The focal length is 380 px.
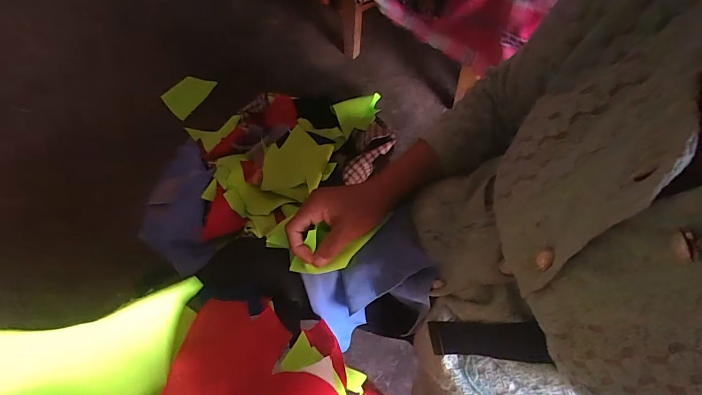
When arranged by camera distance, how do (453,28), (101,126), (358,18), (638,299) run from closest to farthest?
(638,299) < (453,28) < (358,18) < (101,126)

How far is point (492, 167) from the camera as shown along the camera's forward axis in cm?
42.8

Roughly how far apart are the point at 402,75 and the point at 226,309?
0.899 meters

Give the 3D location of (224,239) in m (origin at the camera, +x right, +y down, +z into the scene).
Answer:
(-0.270, 0.089, 0.816)

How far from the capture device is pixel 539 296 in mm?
269

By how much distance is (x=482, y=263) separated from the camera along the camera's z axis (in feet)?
1.109

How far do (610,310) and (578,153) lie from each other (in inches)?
3.84

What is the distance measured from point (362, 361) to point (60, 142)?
109.5cm

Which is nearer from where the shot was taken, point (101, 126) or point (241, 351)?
point (241, 351)

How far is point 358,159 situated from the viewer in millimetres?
851

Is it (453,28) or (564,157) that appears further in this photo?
(453,28)

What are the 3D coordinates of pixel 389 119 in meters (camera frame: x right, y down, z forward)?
(0.104, -0.213, 1.035)

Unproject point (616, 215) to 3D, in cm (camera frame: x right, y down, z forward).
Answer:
(14.1, 1.0, 20.2)

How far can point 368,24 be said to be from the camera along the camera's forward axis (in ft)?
3.626

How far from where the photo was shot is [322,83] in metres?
1.103

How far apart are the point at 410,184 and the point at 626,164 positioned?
242 mm

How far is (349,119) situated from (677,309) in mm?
806

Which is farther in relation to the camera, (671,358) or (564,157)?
(564,157)

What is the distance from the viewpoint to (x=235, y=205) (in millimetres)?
838

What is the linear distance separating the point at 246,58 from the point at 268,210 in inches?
22.76

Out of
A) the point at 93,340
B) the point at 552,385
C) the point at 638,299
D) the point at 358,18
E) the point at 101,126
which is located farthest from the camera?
the point at 101,126

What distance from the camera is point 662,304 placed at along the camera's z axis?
0.660ft

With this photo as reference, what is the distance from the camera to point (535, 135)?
0.293 m
